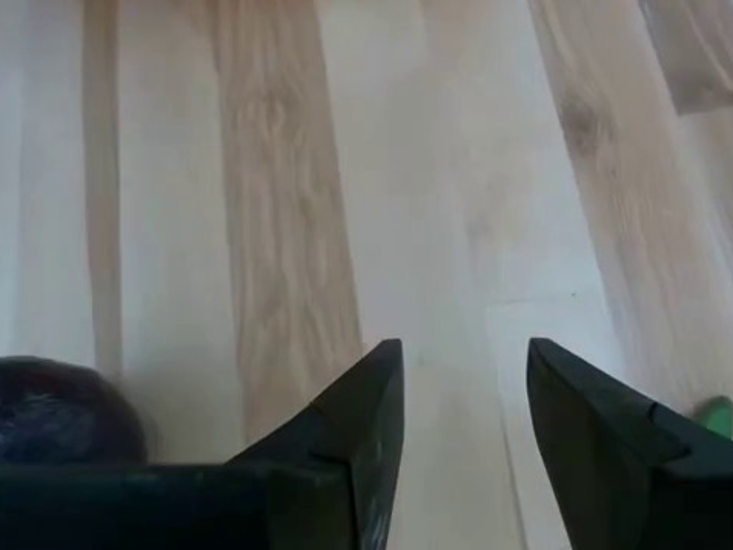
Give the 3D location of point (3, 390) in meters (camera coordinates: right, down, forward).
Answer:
(-0.097, 0.031, 0.143)

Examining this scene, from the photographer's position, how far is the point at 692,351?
15.6cm

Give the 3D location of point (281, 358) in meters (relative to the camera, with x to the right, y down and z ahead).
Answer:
(-0.030, 0.030, 0.182)

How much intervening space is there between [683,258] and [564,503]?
122mm

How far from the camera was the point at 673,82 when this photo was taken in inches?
7.11

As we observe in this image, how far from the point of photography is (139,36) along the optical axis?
0.757 ft

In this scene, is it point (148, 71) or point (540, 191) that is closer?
point (540, 191)

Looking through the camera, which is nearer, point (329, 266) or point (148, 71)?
point (329, 266)

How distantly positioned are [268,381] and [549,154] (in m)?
0.133

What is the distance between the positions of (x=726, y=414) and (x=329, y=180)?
158 millimetres

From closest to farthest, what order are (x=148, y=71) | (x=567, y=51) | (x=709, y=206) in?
1. (x=709, y=206)
2. (x=567, y=51)
3. (x=148, y=71)

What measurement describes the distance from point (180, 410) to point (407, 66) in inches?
6.22

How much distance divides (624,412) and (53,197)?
22.8cm

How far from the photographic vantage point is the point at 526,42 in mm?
196

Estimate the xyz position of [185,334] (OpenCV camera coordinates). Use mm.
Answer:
(-66, 22, 192)

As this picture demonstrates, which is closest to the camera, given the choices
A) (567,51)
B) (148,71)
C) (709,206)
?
(709,206)

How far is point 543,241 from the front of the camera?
0.175 meters

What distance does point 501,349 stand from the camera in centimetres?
16.9

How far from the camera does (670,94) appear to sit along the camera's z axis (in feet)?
0.590

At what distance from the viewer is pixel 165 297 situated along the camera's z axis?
19.7 centimetres

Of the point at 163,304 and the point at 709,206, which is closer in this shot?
the point at 709,206

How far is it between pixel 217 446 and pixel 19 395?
6.1 cm

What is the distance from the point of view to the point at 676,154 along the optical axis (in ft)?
0.569
